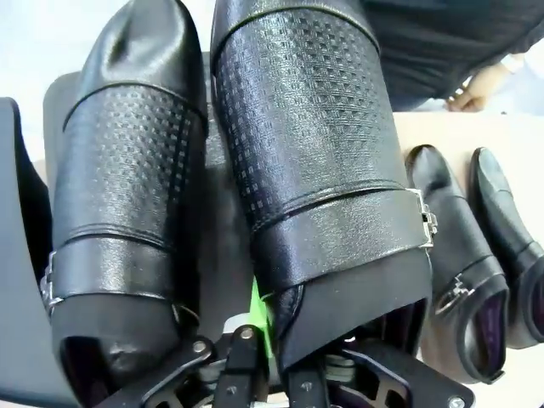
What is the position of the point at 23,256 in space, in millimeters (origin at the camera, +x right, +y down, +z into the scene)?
(-170, 32, 160)

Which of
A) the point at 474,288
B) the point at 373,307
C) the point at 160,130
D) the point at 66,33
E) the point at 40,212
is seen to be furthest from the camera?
the point at 66,33

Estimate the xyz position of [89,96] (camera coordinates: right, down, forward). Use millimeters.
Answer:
(-91, -56, 127)

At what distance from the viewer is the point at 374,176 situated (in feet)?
0.32

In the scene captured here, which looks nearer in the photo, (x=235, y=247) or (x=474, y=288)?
(x=235, y=247)

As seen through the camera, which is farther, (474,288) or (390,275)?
(474,288)

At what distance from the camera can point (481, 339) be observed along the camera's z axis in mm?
242

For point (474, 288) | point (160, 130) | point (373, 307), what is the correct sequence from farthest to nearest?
point (474, 288)
point (160, 130)
point (373, 307)

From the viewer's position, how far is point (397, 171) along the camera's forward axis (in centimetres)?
10.5

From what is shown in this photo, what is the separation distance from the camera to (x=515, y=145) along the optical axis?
0.38 metres

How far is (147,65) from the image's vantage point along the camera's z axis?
133 millimetres

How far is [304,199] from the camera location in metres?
0.09

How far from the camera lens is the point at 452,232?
277mm

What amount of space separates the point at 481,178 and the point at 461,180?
3.1 cm

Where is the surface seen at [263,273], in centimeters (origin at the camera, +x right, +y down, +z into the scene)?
(-0.3, 2.2, 10.3)

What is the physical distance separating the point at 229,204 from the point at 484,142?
1.275 ft

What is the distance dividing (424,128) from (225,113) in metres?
0.31

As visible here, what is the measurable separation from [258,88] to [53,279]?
0.11m

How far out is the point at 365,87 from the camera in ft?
0.34

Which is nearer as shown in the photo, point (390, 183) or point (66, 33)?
point (390, 183)

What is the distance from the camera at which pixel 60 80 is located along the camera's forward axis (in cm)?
15.5

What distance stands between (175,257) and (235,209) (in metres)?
0.08

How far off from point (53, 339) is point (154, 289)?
0.174ft
